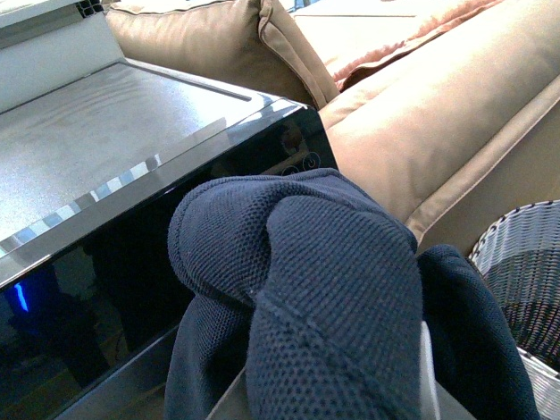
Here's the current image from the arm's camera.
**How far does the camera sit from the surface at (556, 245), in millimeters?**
712 millimeters

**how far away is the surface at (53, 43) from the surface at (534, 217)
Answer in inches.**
35.6 inches

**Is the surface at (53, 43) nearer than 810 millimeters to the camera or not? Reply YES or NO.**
YES

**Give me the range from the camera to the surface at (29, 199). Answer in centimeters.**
27.1 centimeters

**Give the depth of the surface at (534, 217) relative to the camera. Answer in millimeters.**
676 millimeters

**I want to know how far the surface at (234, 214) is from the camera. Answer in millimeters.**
73 millimeters

